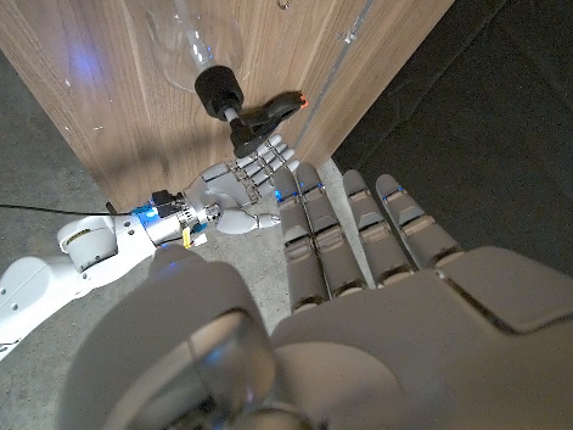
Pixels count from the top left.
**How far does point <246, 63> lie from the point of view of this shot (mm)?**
approximately 443 millimeters

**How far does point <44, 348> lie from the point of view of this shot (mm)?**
approximately 960 millimeters

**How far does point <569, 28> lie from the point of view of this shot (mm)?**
approximately 413 millimeters

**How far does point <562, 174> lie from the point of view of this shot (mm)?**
approximately 484 millimeters

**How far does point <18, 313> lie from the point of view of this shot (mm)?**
approximately 391 millimeters

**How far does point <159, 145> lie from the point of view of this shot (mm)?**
approximately 521 millimeters

